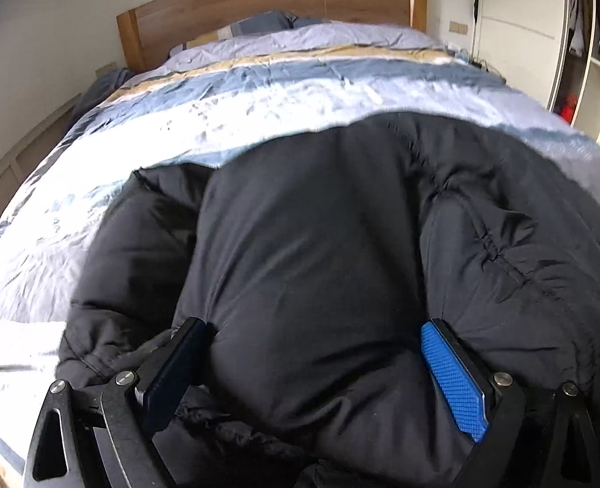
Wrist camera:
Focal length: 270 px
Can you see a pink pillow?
No
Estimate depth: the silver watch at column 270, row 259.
Not visible
